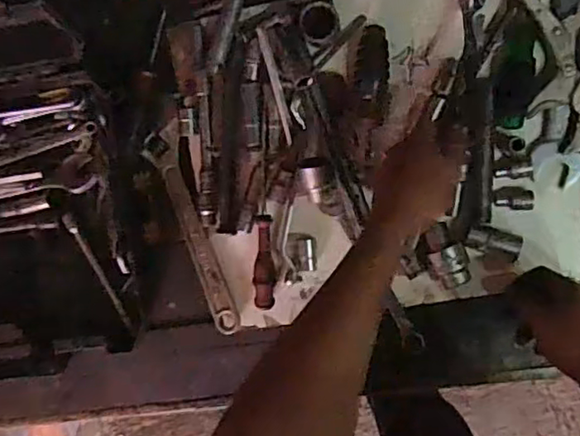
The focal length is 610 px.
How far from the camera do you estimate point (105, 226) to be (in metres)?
0.694

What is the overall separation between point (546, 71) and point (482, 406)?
36.99 inches

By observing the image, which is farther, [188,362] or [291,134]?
[188,362]

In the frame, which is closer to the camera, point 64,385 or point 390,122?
point 390,122

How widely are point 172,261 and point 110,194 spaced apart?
0.345 feet

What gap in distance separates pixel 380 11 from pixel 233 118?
0.195 meters

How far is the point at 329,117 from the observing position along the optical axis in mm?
654

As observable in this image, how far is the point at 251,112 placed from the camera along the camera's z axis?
2.169ft

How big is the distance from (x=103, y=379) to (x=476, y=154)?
0.515m

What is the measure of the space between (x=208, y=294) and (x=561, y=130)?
0.420 meters

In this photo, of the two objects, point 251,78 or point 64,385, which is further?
point 64,385

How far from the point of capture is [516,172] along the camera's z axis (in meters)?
0.632

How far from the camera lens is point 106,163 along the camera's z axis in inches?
26.86

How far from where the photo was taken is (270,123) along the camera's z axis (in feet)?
2.166

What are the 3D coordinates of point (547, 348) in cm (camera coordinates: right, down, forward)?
(23.2, 11.8, 55.1)

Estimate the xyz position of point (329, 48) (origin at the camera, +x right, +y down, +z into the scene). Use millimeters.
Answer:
(43, -182, 650)

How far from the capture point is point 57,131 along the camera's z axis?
0.687m

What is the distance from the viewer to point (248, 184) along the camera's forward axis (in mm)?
671

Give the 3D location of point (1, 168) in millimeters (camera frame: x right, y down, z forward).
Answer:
(-332, -57, 696)

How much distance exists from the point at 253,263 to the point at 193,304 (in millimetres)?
96

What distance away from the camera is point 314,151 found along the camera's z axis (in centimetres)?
66.0
